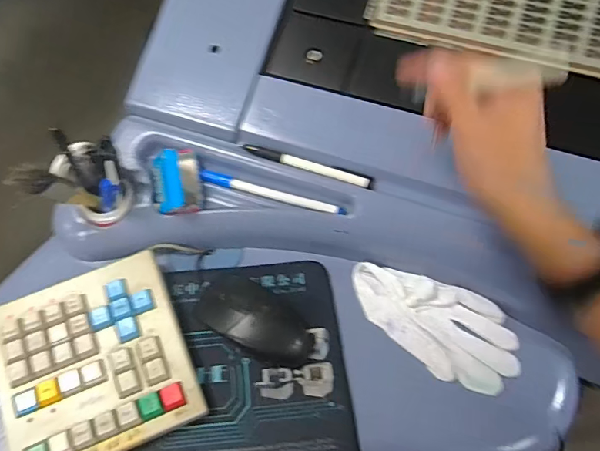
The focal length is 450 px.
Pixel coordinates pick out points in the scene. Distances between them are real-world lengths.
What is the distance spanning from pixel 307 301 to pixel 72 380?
0.726 ft

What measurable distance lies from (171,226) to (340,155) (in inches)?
7.07

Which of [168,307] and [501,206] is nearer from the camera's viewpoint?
[501,206]

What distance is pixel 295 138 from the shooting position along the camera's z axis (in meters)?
0.435

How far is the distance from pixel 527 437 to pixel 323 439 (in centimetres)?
20.3

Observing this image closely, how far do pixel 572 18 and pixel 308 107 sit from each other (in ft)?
0.830

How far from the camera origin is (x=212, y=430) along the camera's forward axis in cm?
37.4

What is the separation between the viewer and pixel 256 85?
450 millimetres

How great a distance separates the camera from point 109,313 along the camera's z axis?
1.261 feet

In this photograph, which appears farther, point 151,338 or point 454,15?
point 454,15

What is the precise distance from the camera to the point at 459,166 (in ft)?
1.074

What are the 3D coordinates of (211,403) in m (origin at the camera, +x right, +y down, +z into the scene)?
(-0.078, 0.156, 0.384)

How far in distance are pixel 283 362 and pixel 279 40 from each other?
12.52 inches

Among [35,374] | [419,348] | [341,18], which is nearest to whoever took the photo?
[35,374]

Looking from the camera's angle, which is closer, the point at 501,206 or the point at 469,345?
the point at 501,206

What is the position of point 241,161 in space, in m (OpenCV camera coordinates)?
(-0.059, -0.063, 0.444)

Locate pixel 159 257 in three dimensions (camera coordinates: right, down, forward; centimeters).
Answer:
(-14.5, 3.4, 45.0)

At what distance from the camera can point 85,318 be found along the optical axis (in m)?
0.382

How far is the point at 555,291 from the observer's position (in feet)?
1.090

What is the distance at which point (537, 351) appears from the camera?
45.3 cm

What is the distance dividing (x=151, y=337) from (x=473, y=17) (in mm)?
422

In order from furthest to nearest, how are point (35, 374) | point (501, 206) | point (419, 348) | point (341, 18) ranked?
point (341, 18), point (419, 348), point (35, 374), point (501, 206)

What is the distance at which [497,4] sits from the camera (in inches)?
17.54
